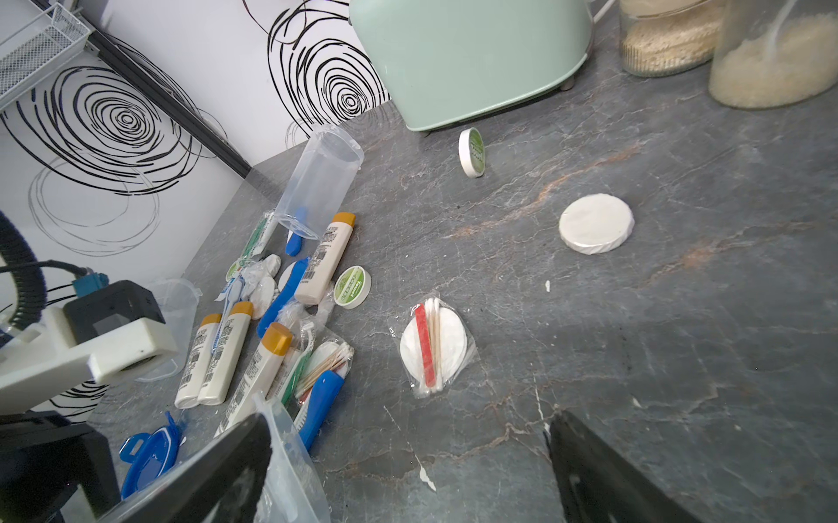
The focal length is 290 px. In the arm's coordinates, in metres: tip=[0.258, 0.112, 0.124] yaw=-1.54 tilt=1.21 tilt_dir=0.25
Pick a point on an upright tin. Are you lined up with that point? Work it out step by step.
Upright tin: at (472, 151)
Spot straight below the gripper: (512, 469)
Error right in the picture ~ 0.022 m, after correcting for the viewing angle (in raw pixels, the point is left of the landing spot)
Error up in the picture ~ 0.247 m
Picture right, in the arm's axes = (cos(yaw), sin(yaw)) = (cos(-1.54), sin(-1.54)) = (0.031, -1.000)
Picture up, in the arm's axes = (-sin(yaw), cos(yaw)) = (1.000, 0.031)
Move = error right * picture right + error up * picture up = 0.022 * (0.031, -1.000) + 0.247 * (1.000, 0.031) = (0.248, -0.014) m
New position = tip + move = (0.258, 0.112) + (0.248, -0.014) = (0.506, 0.098) m
Length of the move = sqrt(0.248**2 + (-0.014)**2) = 0.248 m
Lined up (within 0.02 m)? 0.248 >= 0.02, so no
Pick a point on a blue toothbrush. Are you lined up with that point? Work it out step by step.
Blue toothbrush: at (321, 408)
Spot straight below the gripper: (512, 469)
Error right in the picture ~ -0.152 m
Error up in the picture ~ 0.047 m
Picture right, in the arm's axes = (cos(yaw), sin(yaw)) = (cos(-1.54), sin(-1.54)) = (0.031, -1.000)
Picture up, in the arm's axes = (-sin(yaw), cos(yaw)) = (1.000, 0.031)
Move = error right * picture right + error up * picture up = -0.152 * (0.031, -1.000) + 0.047 * (1.000, 0.031) = (0.042, 0.153) m
New position = tip + move = (0.258, 0.112) + (0.042, 0.153) = (0.300, 0.265) m
Length of the move = sqrt(0.042**2 + 0.153**2) = 0.159 m
Lined up (within 0.02 m)? 0.159 >= 0.02, so no
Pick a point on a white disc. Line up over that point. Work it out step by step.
White disc: at (595, 222)
Spot straight below the gripper: (512, 469)
Error right in the picture ~ 0.092 m
Error up in the picture ~ 0.134 m
Picture right, in the arm's axes = (cos(yaw), sin(yaw)) = (cos(-1.54), sin(-1.54)) = (0.031, -1.000)
Picture up, in the arm's axes = (-sin(yaw), cos(yaw)) = (1.000, 0.031)
Move = error right * picture right + error up * picture up = 0.092 * (0.031, -1.000) + 0.134 * (1.000, 0.031) = (0.137, -0.088) m
New position = tip + move = (0.258, 0.112) + (0.137, -0.088) = (0.395, 0.024) m
Length of the move = sqrt(0.137**2 + (-0.088)**2) = 0.163 m
Lined up to begin with (within 0.02 m)? 0.163 >= 0.02, so no
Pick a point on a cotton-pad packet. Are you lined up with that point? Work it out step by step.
Cotton-pad packet: at (433, 348)
Spot straight below the gripper: (512, 469)
Error right in the picture ~ -0.045 m
Error up in the picture ~ 0.076 m
Picture right, in the arm's axes = (cos(yaw), sin(yaw)) = (cos(-1.54), sin(-1.54)) = (0.031, -1.000)
Picture up, in the arm's axes = (-sin(yaw), cos(yaw)) = (1.000, 0.031)
Move = error right * picture right + error up * picture up = -0.045 * (0.031, -1.000) + 0.076 * (1.000, 0.031) = (0.075, 0.047) m
New position = tip + move = (0.258, 0.112) + (0.075, 0.047) = (0.333, 0.159) m
Length of the move = sqrt(0.075**2 + 0.047**2) = 0.089 m
Lined up (within 0.02 m)? 0.089 >= 0.02, so no
